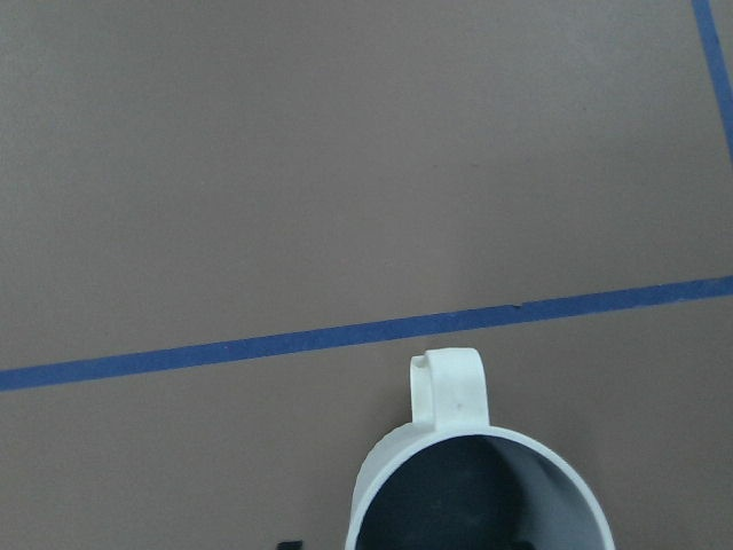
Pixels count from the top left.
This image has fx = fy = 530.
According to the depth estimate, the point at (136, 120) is 28 centimeters from the camera.
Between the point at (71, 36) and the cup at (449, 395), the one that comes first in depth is the cup at (449, 395).
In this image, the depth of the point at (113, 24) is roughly 29 centimeters.
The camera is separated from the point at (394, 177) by 28 centimeters.
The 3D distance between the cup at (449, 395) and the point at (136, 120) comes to 21 centimeters.
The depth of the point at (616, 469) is 25 centimeters.
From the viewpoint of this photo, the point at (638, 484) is 25 centimeters away.
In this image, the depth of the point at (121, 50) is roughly 28 centimeters.
